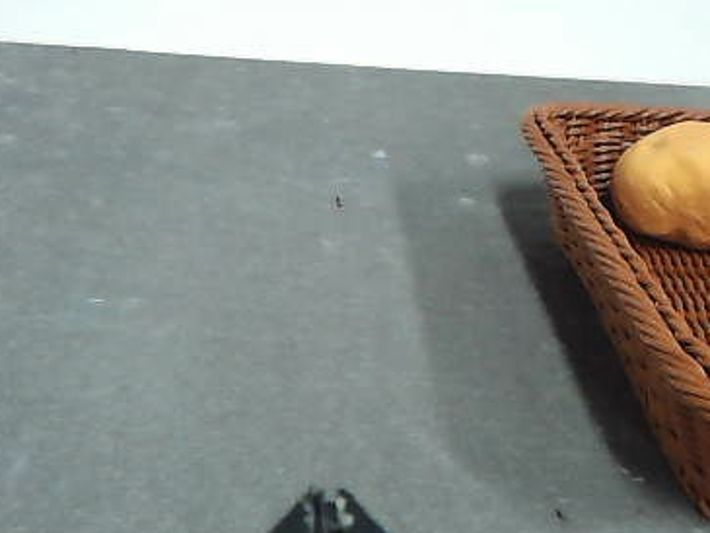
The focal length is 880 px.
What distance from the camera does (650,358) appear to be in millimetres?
293

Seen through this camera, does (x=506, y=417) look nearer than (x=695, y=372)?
No

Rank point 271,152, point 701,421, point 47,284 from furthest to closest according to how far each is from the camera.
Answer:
point 271,152, point 47,284, point 701,421

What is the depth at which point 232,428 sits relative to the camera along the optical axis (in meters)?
0.325

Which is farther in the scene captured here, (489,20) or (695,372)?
(489,20)

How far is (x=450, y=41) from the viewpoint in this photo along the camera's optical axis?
2.481 ft

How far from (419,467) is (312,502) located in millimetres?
199

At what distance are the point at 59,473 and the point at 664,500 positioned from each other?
211 millimetres

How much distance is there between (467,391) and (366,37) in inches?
18.05

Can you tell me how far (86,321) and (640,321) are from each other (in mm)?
226

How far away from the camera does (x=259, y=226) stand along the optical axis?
1.567 feet

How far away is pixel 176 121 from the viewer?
60.9 centimetres

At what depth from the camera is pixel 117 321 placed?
0.381m

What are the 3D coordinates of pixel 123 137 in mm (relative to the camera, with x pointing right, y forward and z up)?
(-149, 574, 83)

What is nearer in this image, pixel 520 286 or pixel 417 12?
pixel 520 286

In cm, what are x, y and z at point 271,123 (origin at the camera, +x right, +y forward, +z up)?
(-5.8, 62.1, 9.9)

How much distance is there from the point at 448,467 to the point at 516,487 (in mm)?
25

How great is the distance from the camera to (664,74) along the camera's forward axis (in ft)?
2.577

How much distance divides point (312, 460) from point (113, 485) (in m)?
0.070

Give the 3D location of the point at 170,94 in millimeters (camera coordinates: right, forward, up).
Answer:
(-136, 660, 126)

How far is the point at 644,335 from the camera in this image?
301 millimetres

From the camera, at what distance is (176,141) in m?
0.575

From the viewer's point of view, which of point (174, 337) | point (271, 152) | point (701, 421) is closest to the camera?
point (701, 421)
